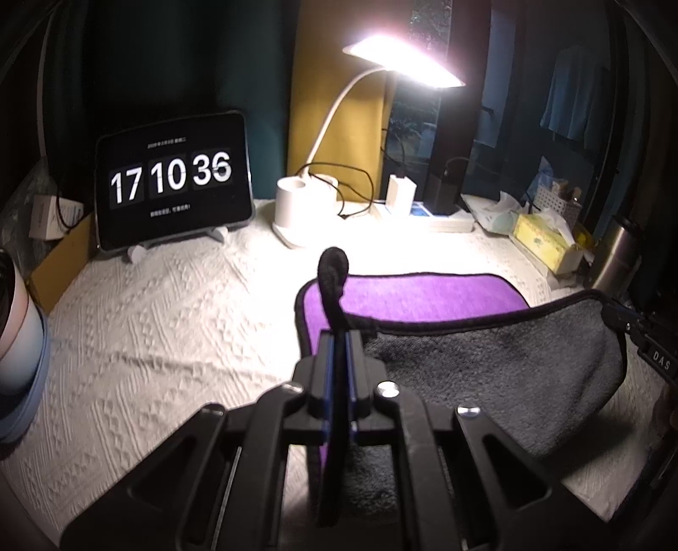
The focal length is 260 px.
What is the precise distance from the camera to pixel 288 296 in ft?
0.896

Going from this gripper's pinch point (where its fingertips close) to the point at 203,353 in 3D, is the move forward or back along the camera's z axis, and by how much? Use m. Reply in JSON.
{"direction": "forward", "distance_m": 0.071}

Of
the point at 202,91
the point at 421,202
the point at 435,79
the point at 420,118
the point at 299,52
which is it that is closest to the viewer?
the point at 435,79

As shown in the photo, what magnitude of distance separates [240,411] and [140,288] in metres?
0.274

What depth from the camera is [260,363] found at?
206mm

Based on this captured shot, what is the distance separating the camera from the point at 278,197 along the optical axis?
0.348 metres

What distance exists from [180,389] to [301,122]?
377 mm

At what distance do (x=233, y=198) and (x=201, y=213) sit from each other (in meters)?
0.053

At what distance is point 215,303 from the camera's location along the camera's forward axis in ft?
0.823

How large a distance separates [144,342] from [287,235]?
23.2cm

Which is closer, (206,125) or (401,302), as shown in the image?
(401,302)

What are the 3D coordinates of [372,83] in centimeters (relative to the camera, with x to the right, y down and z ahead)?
(5.0, -26.7, 29.2)

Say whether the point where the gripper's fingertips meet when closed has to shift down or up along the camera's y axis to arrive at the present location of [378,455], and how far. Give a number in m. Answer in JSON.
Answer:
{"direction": "down", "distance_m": 0.043}

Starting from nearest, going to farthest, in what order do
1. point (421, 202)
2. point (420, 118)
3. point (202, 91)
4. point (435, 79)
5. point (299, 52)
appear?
point (435, 79) < point (299, 52) < point (202, 91) < point (421, 202) < point (420, 118)

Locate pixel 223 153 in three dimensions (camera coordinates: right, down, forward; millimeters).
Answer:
(-169, -179, 330)

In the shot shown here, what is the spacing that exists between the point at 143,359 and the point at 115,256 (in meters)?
0.215

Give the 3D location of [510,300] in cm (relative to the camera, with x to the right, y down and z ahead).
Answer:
(23.4, 3.6, 29.3)

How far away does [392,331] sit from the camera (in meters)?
0.137

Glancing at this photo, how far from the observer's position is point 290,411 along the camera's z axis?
70 millimetres

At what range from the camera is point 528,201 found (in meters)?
0.487

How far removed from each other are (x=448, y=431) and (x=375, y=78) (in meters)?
0.390

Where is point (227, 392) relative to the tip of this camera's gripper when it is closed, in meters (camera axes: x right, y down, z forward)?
(-0.087, 0.060, 0.049)

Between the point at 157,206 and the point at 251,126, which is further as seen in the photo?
the point at 251,126

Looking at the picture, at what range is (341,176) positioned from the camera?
41.4 centimetres

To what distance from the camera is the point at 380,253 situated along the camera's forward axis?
0.355 m

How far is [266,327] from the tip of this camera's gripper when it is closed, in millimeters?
127

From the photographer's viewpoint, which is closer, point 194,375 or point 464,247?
point 194,375
